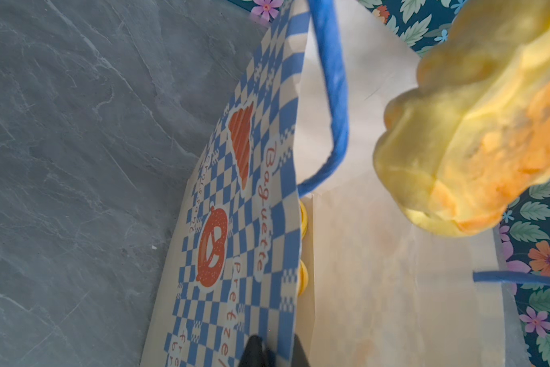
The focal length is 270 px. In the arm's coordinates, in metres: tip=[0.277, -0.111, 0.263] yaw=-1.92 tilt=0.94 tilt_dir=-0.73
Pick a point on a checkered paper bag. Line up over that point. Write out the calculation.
Checkered paper bag: pixel (231, 272)
Where the gripper would land: (174, 324)
Offset right in the image ≈ -0.011 m, after correcting for the viewing angle (in raw pixels, the point is right of the landing spot)
Offset up in the image ≈ 0.027 m
Image right, in the arm's axes = (cos(yaw), sin(yaw)) = (cos(-1.92), sin(-1.92)) = (-0.342, -0.940)
Image up, in the arm's axes = (-sin(yaw), cos(yaw)) = (0.940, -0.342)
Move = offset right · image right + offset up · image up = -0.011 · (-0.342, -0.940) + 0.027 · (0.940, -0.342) = (0.029, 0.001) m
New position = tip + move = (0.277, -0.111) + (0.029, 0.001) = (0.306, -0.110) m
Distance to move = √(0.029² + 0.001²) = 0.029 m
Lined up to begin with (within 0.02 m)? 0.029 ≥ 0.02, so no
